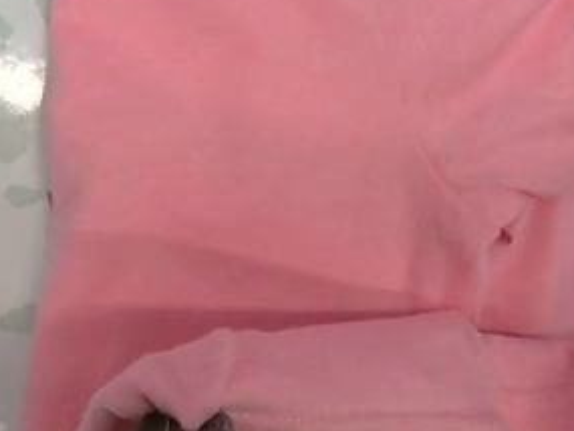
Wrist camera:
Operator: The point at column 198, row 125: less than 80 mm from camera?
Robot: No.
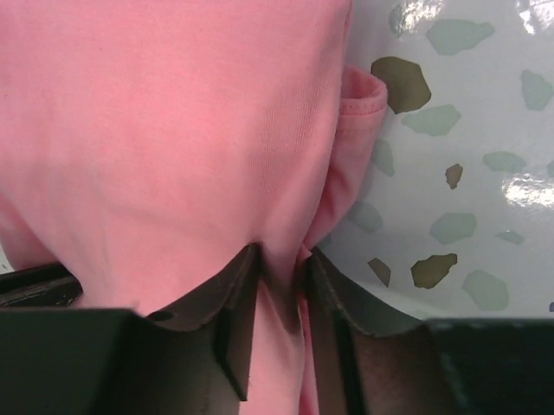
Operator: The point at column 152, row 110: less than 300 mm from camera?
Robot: Yes.
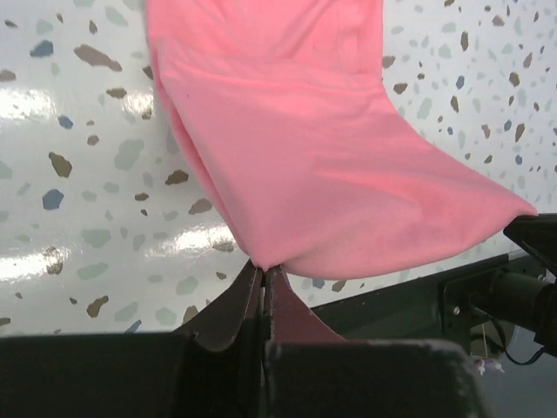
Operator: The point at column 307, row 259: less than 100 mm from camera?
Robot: No.
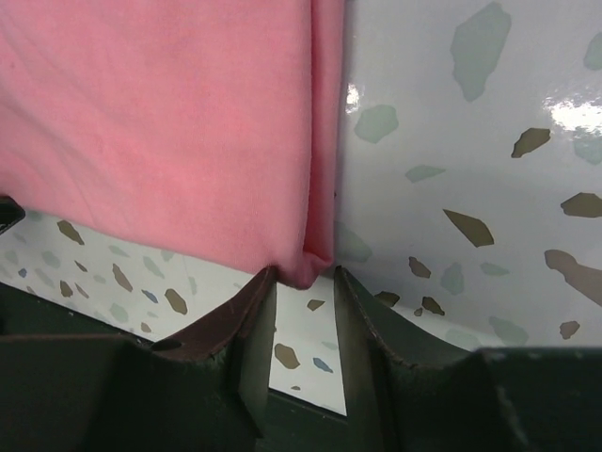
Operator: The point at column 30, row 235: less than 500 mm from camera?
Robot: Yes.
